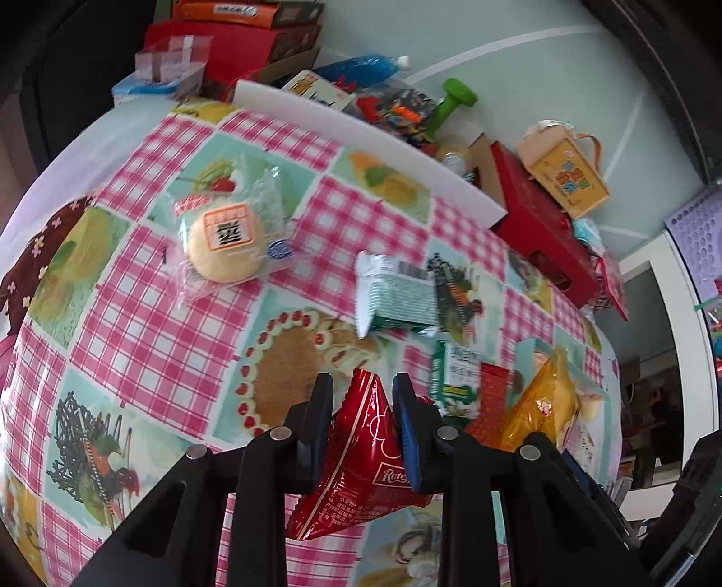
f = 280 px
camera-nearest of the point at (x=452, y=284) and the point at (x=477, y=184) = point at (x=452, y=284)
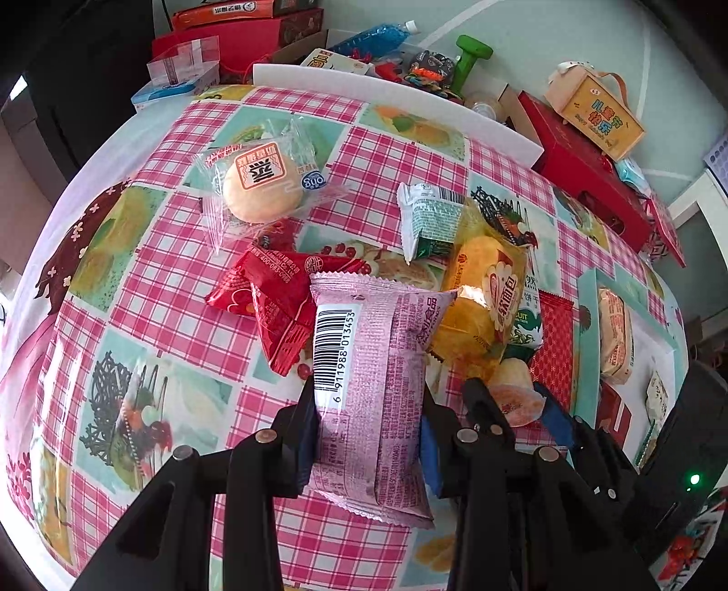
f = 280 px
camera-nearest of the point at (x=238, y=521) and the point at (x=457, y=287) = point at (x=238, y=521)
